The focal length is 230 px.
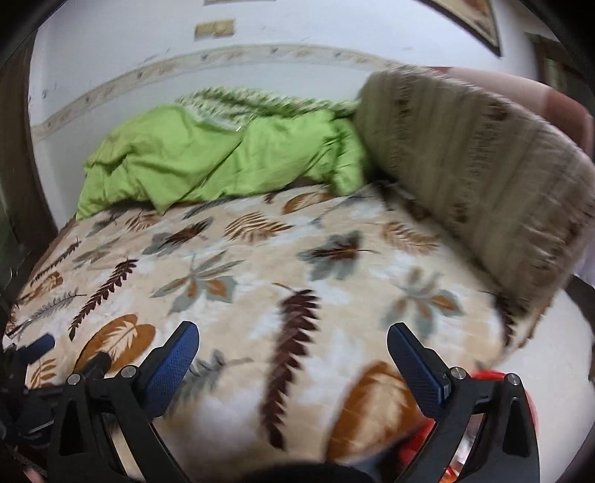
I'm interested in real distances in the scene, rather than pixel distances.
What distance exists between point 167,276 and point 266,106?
68.9 centimetres

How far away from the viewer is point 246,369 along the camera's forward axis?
0.24 metres

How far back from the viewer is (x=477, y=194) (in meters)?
0.34

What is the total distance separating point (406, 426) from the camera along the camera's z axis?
0.620ft

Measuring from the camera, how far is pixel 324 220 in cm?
52.4

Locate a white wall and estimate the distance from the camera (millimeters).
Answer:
(260, 82), 750 millimeters

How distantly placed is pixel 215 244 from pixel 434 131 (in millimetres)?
564

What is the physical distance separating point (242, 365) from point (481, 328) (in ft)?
1.19

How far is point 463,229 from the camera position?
1.328 ft

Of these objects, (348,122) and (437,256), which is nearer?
(437,256)

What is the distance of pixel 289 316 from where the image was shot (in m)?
0.31

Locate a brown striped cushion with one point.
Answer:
(483,178)

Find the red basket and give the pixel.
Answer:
(487, 375)

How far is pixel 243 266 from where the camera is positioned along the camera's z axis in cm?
40.2

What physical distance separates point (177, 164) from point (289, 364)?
0.59m

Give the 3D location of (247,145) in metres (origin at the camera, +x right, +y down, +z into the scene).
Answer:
(-0.143, -0.348, 0.649)

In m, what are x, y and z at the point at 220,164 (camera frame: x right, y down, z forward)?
(-0.225, -0.285, 0.638)

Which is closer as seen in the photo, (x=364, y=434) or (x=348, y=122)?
(x=364, y=434)

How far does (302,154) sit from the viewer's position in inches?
25.33

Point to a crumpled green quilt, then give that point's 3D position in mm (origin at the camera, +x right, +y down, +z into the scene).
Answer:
(208, 160), at (-250, -284, 600)
